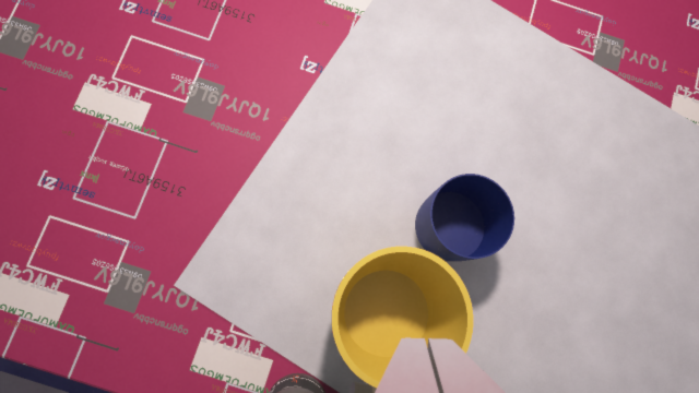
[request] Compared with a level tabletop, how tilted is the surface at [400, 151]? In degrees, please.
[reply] 0 degrees
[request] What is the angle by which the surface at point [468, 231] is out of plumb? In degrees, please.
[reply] 90 degrees
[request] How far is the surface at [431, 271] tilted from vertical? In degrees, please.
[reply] 5 degrees
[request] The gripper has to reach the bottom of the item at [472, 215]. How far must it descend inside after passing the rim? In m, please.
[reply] 0.067 meters
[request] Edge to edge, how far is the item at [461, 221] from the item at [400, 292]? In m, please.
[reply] 0.014 meters
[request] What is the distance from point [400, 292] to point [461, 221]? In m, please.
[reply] 0.091 meters
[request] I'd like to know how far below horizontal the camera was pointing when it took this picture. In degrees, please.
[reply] 78 degrees
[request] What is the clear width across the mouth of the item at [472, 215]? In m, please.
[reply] 0.069 meters
